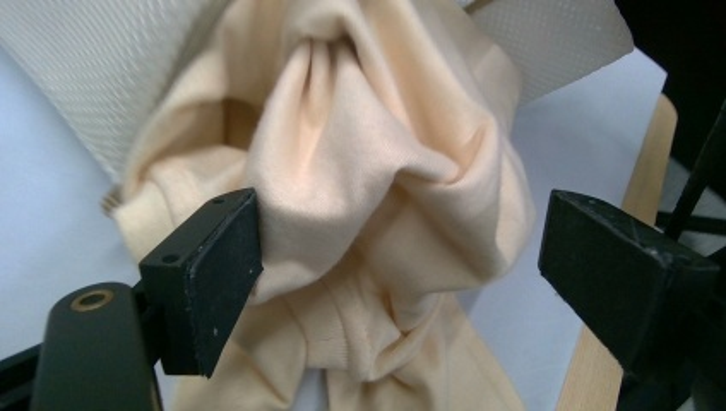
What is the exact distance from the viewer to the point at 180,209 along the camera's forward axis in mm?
103

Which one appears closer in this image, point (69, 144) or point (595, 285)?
point (595, 285)

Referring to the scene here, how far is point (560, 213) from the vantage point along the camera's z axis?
0.290 feet

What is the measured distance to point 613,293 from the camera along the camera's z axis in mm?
73

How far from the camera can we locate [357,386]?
15.0cm

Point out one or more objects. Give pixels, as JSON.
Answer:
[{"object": "mesh bag", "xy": [77, 69]}, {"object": "garment", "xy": [368, 172]}]

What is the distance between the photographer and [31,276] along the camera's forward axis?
138mm

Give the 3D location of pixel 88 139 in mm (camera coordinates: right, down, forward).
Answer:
(-112, -27, 150)

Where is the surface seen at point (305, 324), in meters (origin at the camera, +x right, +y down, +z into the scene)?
(-0.021, 0.044, 0.138)

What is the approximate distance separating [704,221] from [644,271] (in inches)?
58.02

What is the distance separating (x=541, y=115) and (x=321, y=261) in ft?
0.74

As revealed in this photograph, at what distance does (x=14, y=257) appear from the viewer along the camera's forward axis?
0.14 meters

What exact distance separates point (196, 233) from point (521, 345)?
17.2 cm

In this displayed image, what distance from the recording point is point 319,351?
0.14 m

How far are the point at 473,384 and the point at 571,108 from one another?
0.21m

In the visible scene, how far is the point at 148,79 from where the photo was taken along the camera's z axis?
13.6 centimetres

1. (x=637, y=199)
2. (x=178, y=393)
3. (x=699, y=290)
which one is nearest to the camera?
(x=699, y=290)

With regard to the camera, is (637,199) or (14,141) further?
(637,199)
